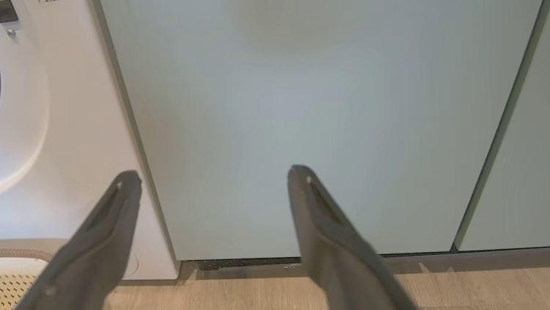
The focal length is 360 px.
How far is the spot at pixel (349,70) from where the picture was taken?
about 389 millimeters
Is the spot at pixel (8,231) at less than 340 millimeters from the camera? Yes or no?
no
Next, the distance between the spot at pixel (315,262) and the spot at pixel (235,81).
about 315 millimeters
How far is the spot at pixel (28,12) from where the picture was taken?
about 310 millimeters
